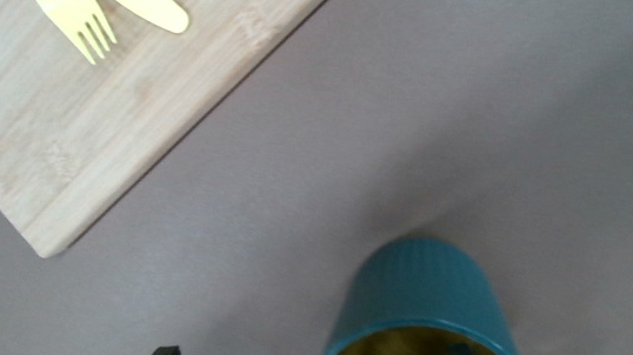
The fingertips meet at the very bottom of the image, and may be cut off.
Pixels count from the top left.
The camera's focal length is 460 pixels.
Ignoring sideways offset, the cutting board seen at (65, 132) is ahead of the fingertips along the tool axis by 9.4 centimetres.
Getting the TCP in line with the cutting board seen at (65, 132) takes 14.0 centimetres left and 8.0 centimetres up.
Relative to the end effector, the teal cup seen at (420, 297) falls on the right.
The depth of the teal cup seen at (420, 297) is 16.4 centimetres.
